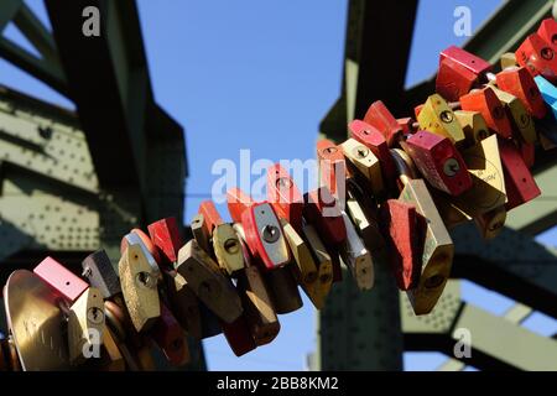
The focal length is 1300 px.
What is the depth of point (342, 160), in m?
0.665
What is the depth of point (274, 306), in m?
0.638
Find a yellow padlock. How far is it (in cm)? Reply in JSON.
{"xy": [441, 120], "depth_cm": 67.4}
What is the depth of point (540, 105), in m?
0.688
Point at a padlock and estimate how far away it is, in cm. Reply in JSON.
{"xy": [431, 244], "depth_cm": 62.6}
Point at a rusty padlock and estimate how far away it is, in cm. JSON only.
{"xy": [438, 162], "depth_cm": 64.9}
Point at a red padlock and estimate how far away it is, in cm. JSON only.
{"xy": [402, 240], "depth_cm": 63.6}
